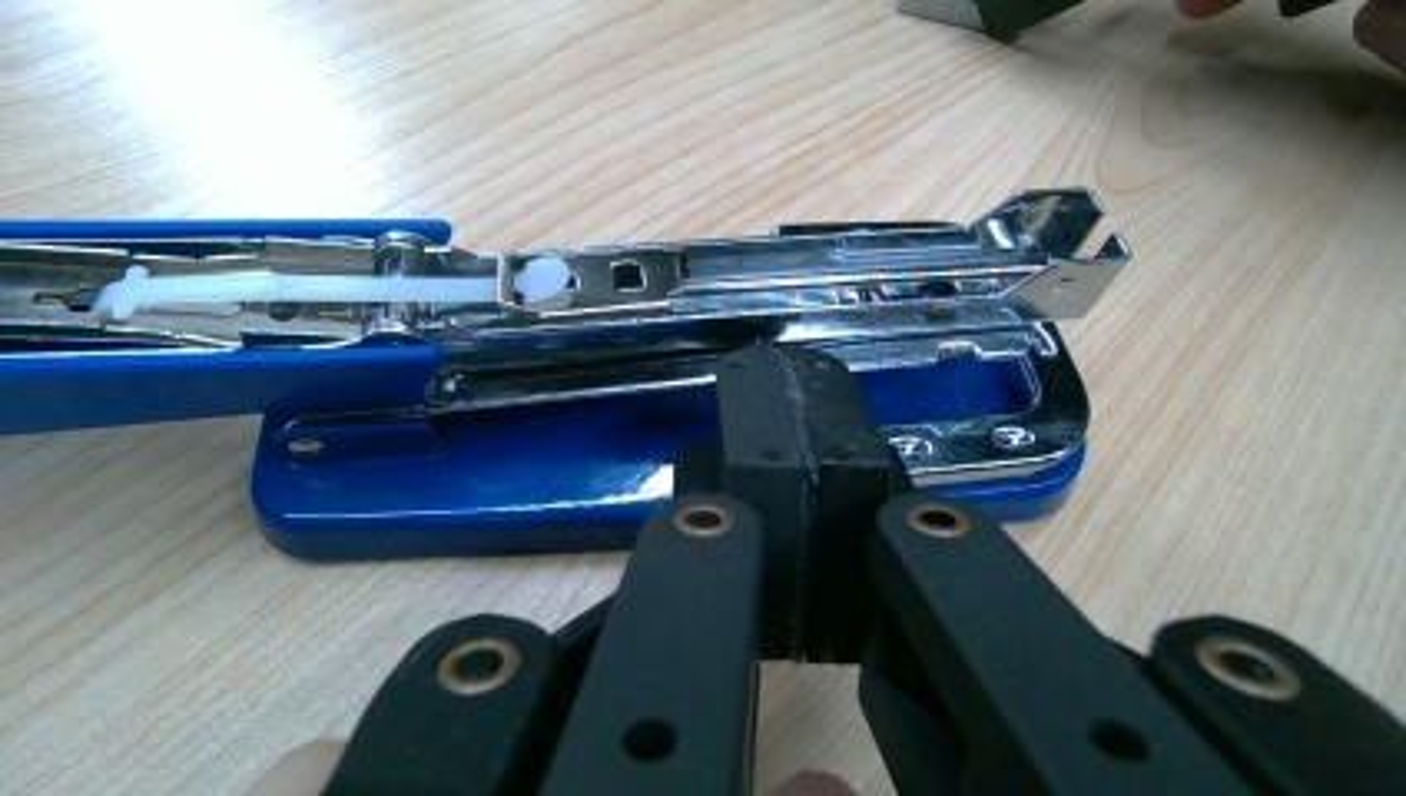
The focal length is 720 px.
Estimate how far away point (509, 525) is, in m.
0.104
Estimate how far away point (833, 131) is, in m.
0.180
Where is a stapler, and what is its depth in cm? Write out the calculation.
Position in the image: (475, 386)
Edge pixels: (562, 249), (571, 547)
Apparent size = √((571 - 562)² + (547 - 249)²) = 298 px
Actual size ≈ 4.4 cm
Depth = focal length · actual size / apparent size = 720 · 4.4 / 298 = 10.6 cm
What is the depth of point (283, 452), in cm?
10.4
